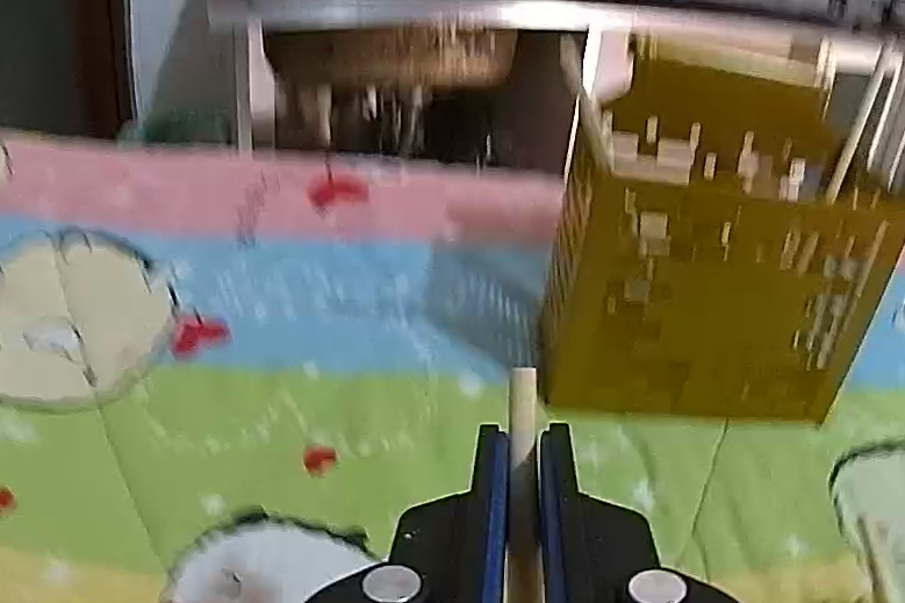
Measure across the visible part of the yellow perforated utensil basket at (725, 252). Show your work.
Actual size ≈ 18.1 cm
Edge pixels: (701, 416), (764, 56)
Size in the image = √((764 − 701)² + (416 − 56)²) = 365 px
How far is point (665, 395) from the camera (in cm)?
33.8
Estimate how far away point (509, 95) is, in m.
1.419
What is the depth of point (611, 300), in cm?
30.8
